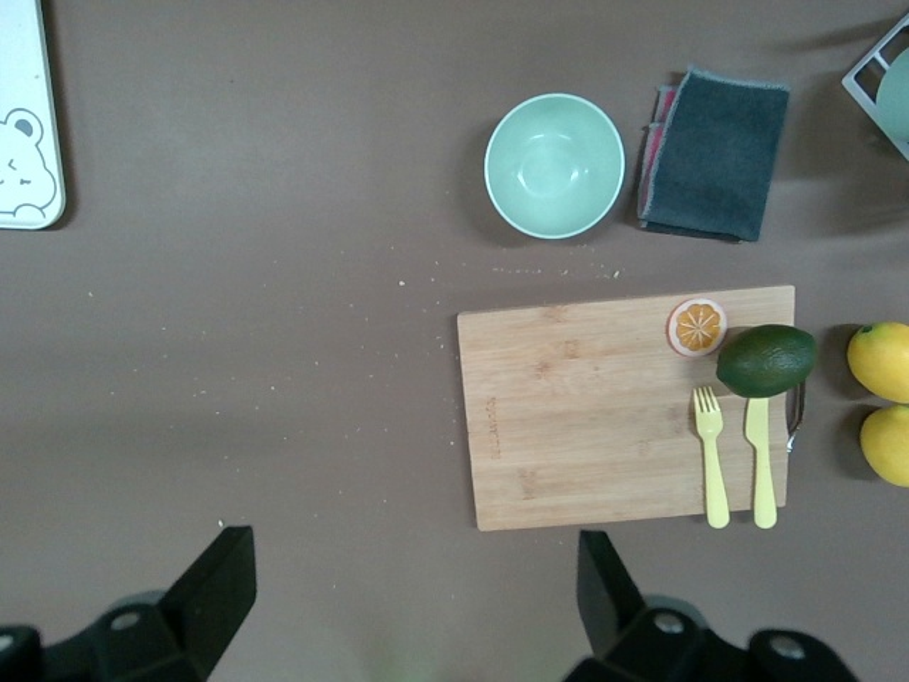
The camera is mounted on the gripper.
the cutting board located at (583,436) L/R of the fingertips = right
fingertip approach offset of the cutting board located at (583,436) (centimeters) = 39
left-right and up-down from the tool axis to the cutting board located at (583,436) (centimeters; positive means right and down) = 14, 8
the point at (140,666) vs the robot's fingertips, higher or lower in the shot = lower
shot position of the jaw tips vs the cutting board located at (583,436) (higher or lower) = lower
